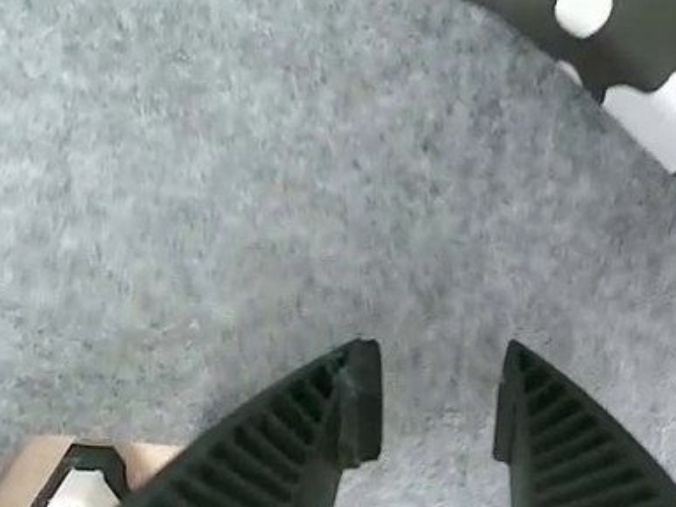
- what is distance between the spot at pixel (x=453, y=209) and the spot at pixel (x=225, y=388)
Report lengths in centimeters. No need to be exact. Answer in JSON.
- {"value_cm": 9}
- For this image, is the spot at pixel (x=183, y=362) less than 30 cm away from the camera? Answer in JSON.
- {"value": true}
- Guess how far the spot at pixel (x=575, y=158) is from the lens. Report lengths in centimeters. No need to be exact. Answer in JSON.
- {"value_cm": 22}
